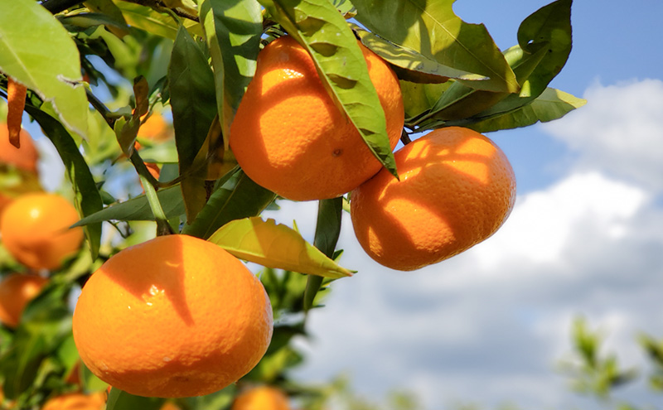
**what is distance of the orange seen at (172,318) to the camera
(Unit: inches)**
I'd say 12.7 inches.

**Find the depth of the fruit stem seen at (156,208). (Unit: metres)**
That's 0.345 metres.

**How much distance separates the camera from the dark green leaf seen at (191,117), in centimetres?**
The camera is 33.8 centimetres from the dark green leaf seen at (191,117).

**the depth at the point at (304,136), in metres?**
It's roughly 0.323 metres from the lens.

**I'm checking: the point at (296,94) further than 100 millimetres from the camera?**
Yes

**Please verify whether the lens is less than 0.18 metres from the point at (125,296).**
No

